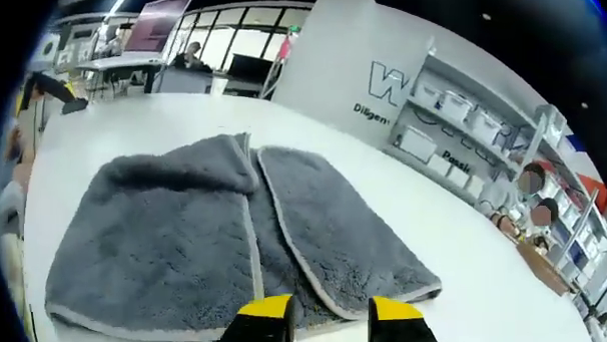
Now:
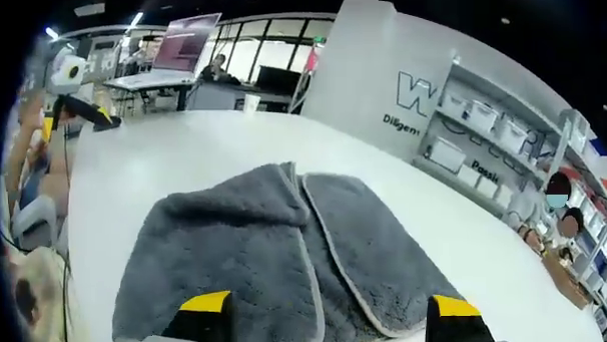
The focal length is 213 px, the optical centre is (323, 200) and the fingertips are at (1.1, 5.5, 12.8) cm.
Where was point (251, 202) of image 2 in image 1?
[194, 165]
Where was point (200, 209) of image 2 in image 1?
[141, 172]
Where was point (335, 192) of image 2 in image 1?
[291, 165]
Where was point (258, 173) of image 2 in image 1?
[209, 142]
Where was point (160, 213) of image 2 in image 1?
[104, 178]
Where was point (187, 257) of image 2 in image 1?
[125, 222]
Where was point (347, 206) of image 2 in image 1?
[303, 178]
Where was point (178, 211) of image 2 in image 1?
[122, 176]
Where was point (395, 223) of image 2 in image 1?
[356, 197]
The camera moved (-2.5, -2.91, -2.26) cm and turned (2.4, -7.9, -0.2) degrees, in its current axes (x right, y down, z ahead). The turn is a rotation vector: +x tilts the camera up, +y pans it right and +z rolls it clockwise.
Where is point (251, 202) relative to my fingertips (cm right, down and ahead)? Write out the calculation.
In image 1: (194, 165)
Lens distortion: too large to triangulate
Depth ≈ 23.6 cm
Right of the camera ≈ -8.2 cm
Down from the camera ≈ 0.2 cm
From the fingertips = (right, down, depth) - fingertips = (-8.2, 0.2, 23.6) - (1.1, 5.5, 12.8) = (-9.3, -5.3, 10.8) cm
Between the fingers? no
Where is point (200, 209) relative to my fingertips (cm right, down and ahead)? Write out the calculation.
In image 1: (141, 172)
Lens distortion: too large to triangulate
Depth ≈ 19.7 cm
Right of the camera ≈ -12.9 cm
Down from the camera ≈ 0.9 cm
From the fingertips = (right, down, depth) - fingertips = (-12.9, 0.9, 19.7) - (1.1, 5.5, 12.8) = (-14.0, -4.6, 6.9) cm
Between the fingers? no
